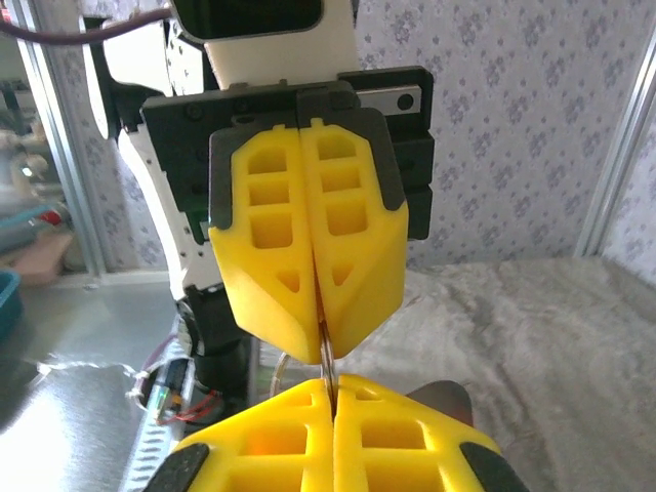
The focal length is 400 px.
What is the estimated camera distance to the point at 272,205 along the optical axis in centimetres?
10.2

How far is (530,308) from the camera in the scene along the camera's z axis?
26.34 inches

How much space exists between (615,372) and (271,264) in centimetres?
62.3

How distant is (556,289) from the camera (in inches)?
28.42

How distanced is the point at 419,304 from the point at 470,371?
0.516 ft

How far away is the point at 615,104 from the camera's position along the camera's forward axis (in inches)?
29.73

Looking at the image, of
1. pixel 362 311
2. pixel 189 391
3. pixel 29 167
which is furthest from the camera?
pixel 29 167

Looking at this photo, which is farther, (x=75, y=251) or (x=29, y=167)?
(x=29, y=167)

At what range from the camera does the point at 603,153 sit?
79.9 cm

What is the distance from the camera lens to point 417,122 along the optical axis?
15.0 centimetres

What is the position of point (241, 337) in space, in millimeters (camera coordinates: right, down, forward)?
(-102, 106, 465)

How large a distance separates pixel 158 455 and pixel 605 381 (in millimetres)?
559

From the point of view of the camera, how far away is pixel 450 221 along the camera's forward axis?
0.824 meters

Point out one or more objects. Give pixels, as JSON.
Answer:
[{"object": "keyring", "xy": [326, 356]}]

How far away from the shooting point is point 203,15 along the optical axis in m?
0.117

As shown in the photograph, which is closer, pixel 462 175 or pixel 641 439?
pixel 641 439

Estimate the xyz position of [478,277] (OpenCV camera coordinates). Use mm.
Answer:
(282, 58, 759)

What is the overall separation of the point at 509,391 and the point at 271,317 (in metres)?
0.509
